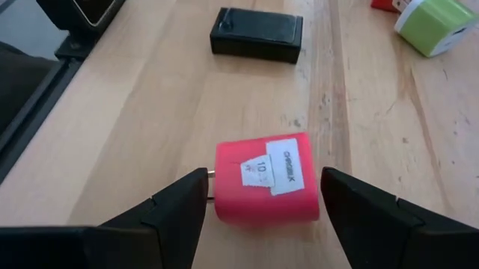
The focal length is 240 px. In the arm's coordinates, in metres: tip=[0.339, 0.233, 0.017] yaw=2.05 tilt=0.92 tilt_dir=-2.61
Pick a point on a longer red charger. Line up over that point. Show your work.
Longer red charger: at (266, 193)
Spot straight below the gripper: (264, 175)
Error right in the picture ~ 0.000 m
Error up in the picture ~ -0.013 m
Picture right, in the arm's axes = (cos(yaw), sin(yaw)) = (cos(2.05), sin(2.05)) = (-0.461, 0.887)
Picture up, in the arm's axes = (-sin(yaw), cos(yaw)) = (-0.887, -0.461)
Move = error right * picture right + error up * picture up = 0.000 * (-0.461, 0.887) + (-0.013) * (-0.887, -0.461) = (0.012, 0.006) m
Goal = tip + move = (0.339, 0.233) + (0.012, 0.006) = (0.351, 0.239) m
Distance to move = sqrt(0.012**2 + 0.006**2) = 0.013 m
Lined up to begin with (within 0.02 m)? 0.013 < 0.02, so yes
